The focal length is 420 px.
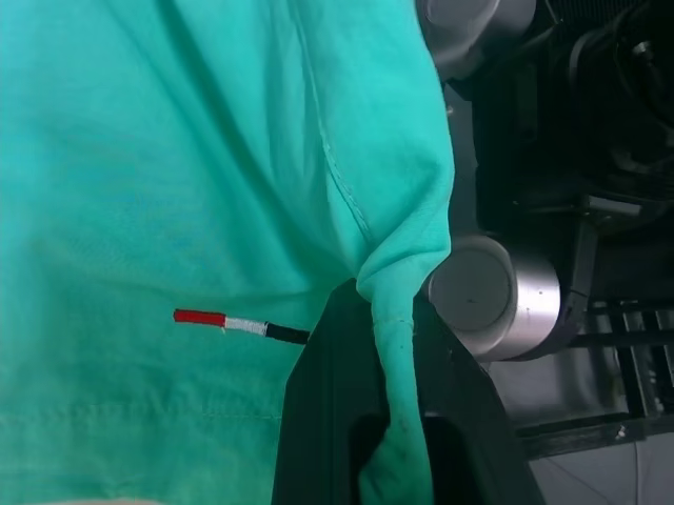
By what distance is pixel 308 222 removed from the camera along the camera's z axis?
0.094 m

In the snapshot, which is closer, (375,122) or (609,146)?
(375,122)

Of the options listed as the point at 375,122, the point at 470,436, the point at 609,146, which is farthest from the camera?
the point at 609,146

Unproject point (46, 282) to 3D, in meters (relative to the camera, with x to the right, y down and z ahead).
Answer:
(-0.071, 0.007, 0.100)

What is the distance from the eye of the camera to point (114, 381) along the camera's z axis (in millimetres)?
100

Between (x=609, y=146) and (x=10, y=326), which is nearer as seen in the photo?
(x=10, y=326)

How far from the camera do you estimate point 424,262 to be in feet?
0.237

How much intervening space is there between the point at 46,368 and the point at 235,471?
0.052 meters

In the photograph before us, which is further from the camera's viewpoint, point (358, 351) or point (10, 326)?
point (10, 326)

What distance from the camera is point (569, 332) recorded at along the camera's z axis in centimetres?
29.1

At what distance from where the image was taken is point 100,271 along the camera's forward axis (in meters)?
0.100

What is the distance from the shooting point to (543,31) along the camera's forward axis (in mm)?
316

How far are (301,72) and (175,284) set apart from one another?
6.0cm

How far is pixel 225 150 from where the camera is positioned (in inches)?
4.13

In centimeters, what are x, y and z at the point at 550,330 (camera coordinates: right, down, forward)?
(14.5, 5.2, 28.3)

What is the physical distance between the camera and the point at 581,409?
87.0 cm

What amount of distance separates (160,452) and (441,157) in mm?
94

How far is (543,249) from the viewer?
0.298m

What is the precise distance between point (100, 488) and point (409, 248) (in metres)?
0.095

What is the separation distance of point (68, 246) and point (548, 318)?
276mm

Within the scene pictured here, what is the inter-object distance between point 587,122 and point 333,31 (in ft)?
0.741

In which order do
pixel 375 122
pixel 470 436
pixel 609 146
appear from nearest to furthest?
1. pixel 470 436
2. pixel 375 122
3. pixel 609 146

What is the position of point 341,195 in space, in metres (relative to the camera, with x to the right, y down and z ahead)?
(0.001, -0.012, 0.081)
